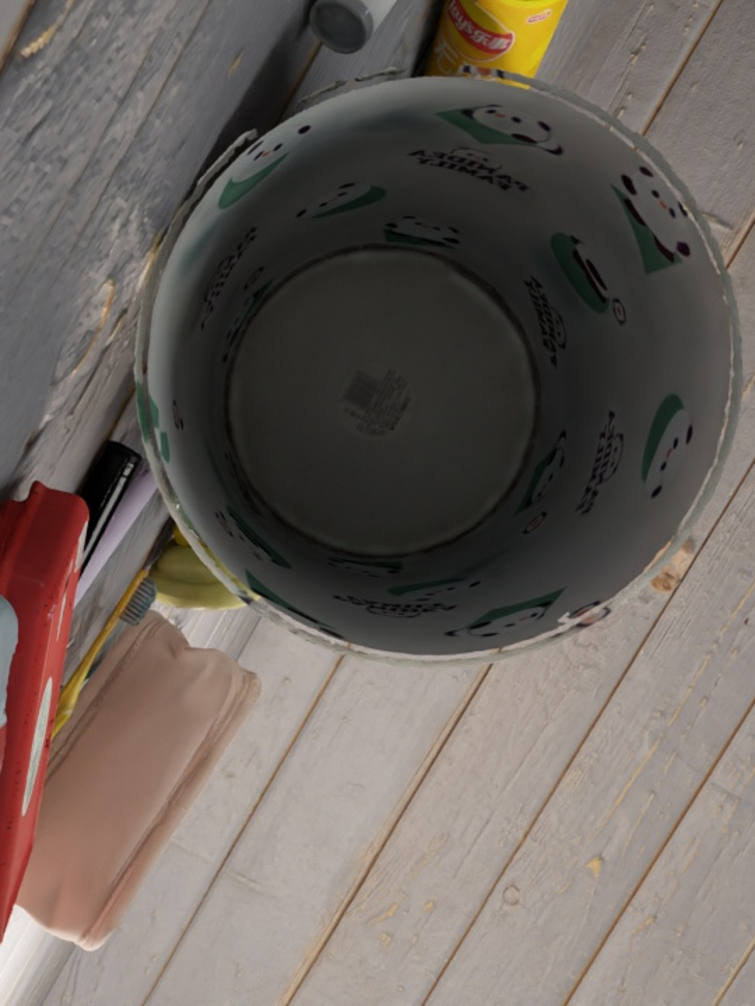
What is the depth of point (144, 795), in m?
0.79
